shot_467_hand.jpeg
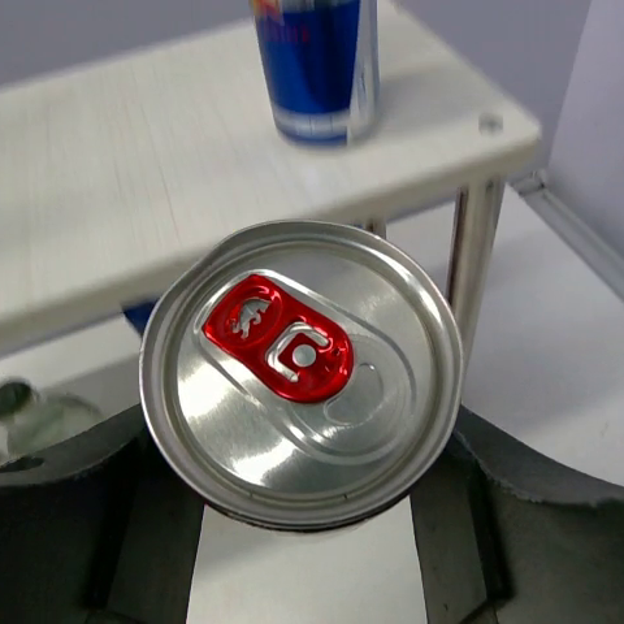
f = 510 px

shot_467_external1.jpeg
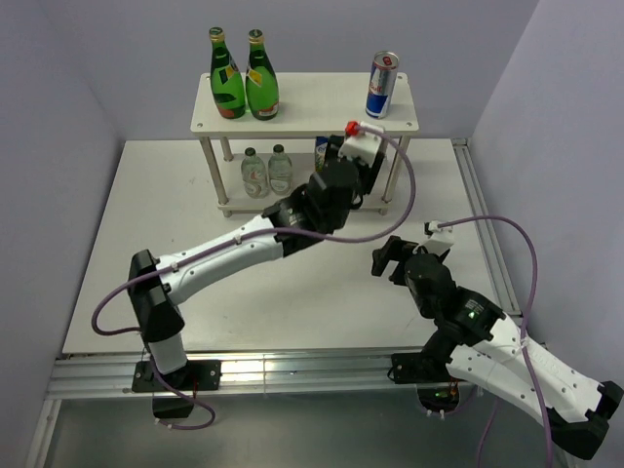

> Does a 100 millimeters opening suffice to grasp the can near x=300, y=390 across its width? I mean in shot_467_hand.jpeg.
Yep.
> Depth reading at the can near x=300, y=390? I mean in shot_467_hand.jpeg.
87 millimeters.
